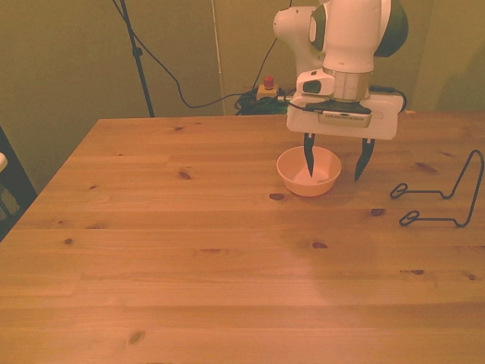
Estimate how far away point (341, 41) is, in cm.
58.2
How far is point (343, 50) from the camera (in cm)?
58.7
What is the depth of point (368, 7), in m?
0.559
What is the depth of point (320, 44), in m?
0.645
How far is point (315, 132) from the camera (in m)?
0.682
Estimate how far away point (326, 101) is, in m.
0.648
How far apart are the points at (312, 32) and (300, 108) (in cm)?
13.8
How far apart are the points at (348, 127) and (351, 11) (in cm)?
20.3
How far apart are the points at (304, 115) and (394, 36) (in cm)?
21.3
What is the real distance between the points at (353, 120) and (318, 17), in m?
0.192
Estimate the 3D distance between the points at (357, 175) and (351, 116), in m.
0.123
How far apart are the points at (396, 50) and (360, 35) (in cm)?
14.3
